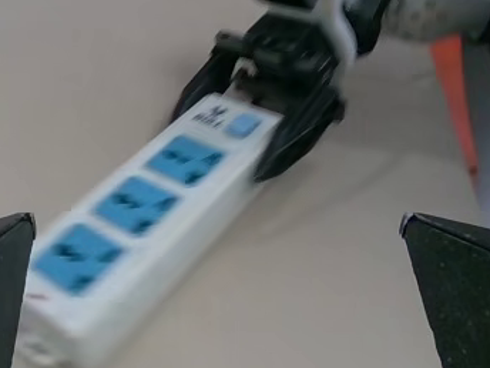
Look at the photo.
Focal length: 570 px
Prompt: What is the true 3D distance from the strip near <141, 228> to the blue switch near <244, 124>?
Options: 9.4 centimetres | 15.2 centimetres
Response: 9.4 centimetres

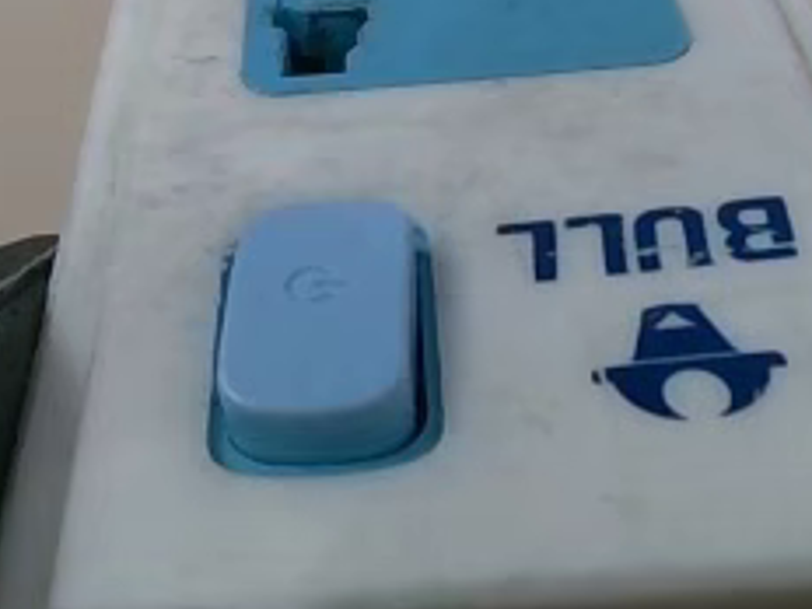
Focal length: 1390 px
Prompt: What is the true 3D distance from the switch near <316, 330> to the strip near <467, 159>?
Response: 1.9 centimetres

